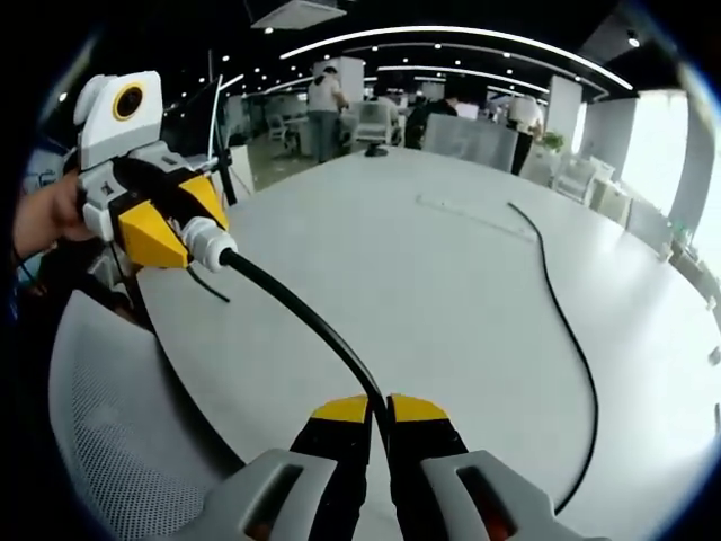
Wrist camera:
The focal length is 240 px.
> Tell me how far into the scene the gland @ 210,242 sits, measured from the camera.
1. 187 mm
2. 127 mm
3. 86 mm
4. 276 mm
3
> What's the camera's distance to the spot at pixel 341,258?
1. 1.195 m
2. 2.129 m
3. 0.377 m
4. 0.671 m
3
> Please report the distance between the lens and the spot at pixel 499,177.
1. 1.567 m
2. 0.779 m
2
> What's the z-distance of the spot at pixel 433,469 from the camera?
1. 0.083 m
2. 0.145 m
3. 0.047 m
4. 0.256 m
3
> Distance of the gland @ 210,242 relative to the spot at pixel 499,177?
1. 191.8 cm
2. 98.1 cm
2
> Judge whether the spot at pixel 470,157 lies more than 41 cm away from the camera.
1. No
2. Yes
2
